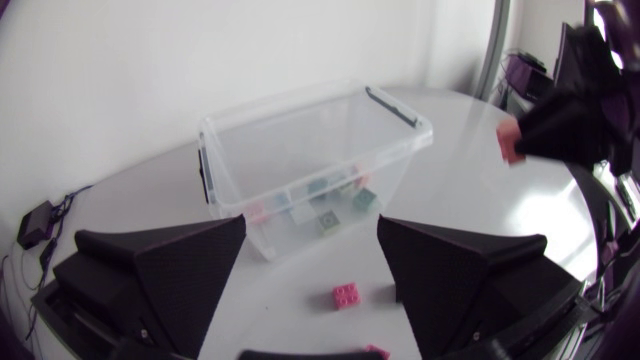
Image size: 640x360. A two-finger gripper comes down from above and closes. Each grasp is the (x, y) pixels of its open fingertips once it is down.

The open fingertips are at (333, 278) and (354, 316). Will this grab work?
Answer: Yes

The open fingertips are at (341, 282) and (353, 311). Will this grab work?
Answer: Yes

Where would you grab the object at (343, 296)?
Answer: [[327, 302], [363, 292]]

